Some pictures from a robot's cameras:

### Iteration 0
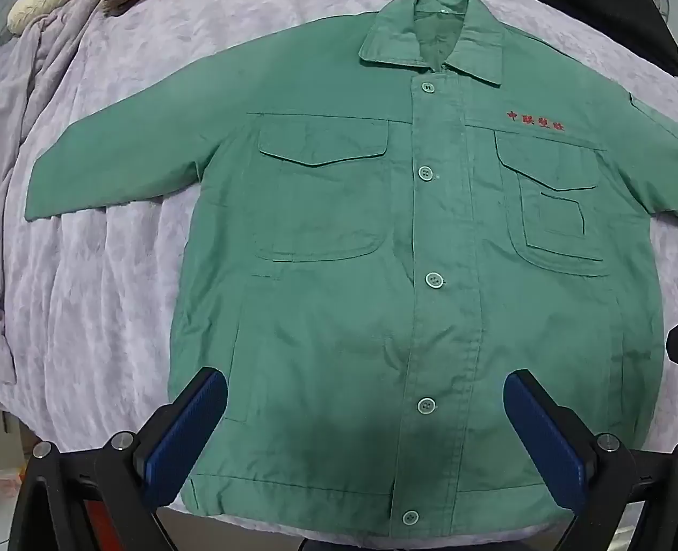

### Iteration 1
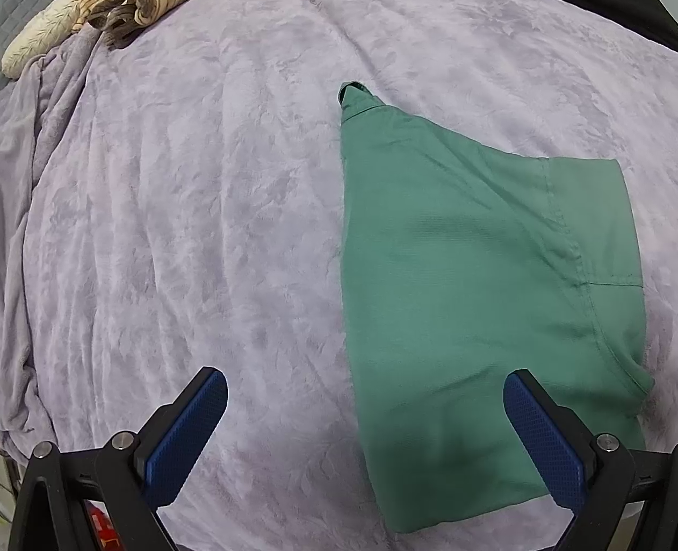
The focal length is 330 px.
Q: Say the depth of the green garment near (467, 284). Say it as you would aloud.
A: Twenty-three centimetres.
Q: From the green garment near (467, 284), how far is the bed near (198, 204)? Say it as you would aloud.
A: Twenty-eight centimetres.
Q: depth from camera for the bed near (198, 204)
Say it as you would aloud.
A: Thirty-three centimetres.
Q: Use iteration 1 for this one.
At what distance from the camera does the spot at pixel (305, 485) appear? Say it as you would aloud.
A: Twenty-three centimetres.
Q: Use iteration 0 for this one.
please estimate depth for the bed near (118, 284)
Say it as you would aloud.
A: Thirty-one centimetres.
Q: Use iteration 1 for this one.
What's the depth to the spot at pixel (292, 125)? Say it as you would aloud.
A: Thirty-two centimetres.
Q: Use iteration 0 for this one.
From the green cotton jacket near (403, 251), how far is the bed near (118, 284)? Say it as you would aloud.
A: Thirty-one centimetres.
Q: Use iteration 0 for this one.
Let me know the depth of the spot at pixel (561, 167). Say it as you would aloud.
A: Twenty-eight centimetres.
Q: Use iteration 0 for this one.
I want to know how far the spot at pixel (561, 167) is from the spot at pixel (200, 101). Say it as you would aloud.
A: Forty-three centimetres.
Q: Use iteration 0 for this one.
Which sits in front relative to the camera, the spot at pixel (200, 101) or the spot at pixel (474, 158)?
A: The spot at pixel (474, 158).
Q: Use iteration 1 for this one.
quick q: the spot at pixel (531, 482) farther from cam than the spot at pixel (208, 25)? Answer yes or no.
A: No.
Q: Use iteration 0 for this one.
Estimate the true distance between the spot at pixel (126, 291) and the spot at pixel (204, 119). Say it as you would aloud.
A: Twenty-one centimetres.
